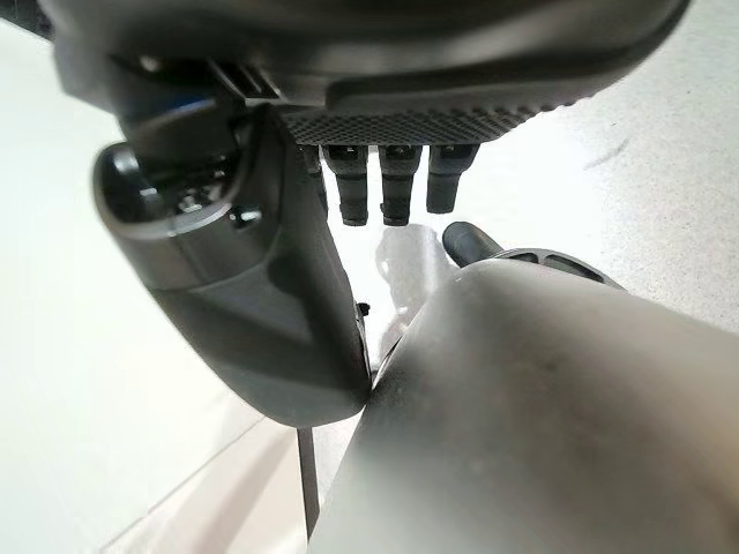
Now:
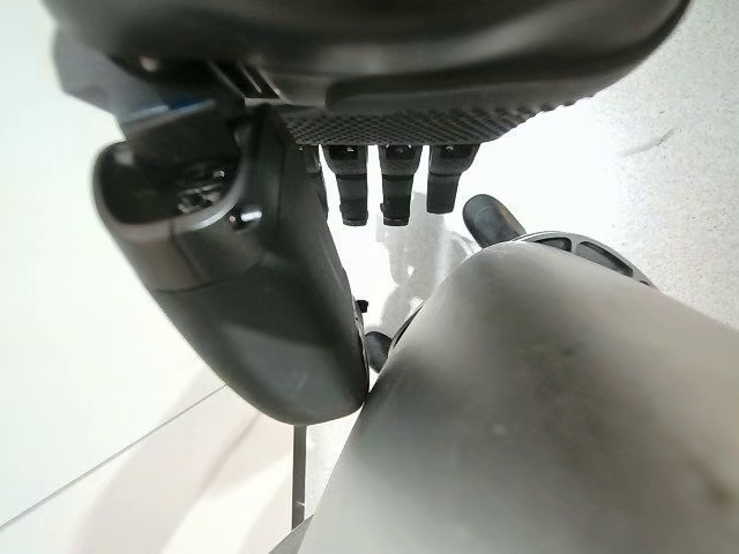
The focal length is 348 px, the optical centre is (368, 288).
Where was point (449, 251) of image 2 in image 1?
[434, 280]
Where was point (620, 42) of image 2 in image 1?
on the gripper
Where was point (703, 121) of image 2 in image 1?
[655, 127]
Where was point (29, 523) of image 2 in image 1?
out of view
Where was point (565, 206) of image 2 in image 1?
[538, 222]
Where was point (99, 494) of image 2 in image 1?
out of view
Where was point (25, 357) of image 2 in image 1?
out of view
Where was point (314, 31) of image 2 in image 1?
on the gripper
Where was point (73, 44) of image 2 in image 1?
on the gripper
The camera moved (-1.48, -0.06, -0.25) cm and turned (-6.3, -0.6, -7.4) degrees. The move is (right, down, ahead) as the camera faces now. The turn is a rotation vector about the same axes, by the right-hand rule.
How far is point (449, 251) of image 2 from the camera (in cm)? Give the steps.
Match in image 1: (434, 280)
Lens distortion: small
Without the rotation = (434, 280) rotated by (6.3, 0.6, 7.4) degrees = (441, 250)
Disparity in x = 441 - 449 = -8 px, too small to triangulate
Depth by eye ≈ 62.6 cm
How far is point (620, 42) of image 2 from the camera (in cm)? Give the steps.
Match in image 1: it moves with the camera, so can't triangulate
Depth by eye ≈ 5.0 cm
